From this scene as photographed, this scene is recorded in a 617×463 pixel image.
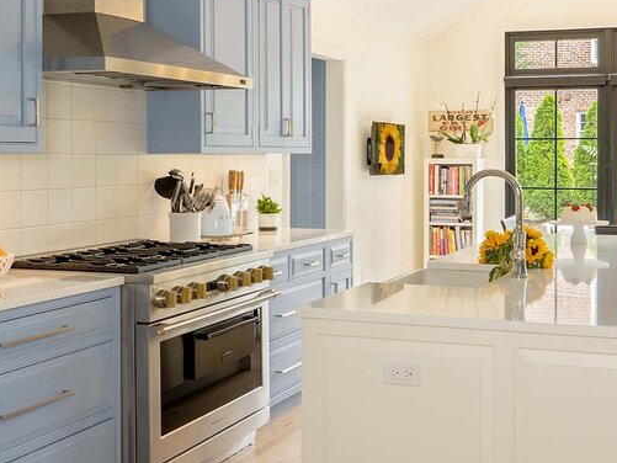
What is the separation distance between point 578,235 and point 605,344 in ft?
6.80

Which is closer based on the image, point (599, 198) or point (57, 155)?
point (57, 155)

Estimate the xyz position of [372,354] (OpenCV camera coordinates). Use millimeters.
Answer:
(185, 351, 2698)

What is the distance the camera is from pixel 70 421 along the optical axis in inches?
132

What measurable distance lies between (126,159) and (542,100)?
5033mm

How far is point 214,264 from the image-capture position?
404cm

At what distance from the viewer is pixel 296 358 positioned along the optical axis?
16.4 feet

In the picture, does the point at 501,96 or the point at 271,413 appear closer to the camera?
the point at 271,413

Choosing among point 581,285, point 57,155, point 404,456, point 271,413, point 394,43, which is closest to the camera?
point 404,456

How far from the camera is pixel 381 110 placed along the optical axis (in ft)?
26.6

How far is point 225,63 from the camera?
15.5ft

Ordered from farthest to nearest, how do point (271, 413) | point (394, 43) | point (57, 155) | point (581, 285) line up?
point (394, 43) → point (271, 413) → point (57, 155) → point (581, 285)

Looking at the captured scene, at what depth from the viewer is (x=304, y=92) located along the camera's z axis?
5575 mm

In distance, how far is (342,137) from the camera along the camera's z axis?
737 cm

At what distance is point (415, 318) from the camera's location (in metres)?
2.62

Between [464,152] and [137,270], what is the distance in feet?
18.3

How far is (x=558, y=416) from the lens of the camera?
248cm

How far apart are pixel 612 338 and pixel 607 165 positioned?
20.4ft

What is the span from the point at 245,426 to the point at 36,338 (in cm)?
143

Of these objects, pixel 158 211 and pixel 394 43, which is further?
pixel 394 43

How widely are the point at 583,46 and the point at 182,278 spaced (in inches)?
226

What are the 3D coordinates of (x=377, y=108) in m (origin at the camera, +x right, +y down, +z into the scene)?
(0.59, -1.05, 8.02)

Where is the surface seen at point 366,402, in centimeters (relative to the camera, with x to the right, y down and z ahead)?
(17, 49, 271)
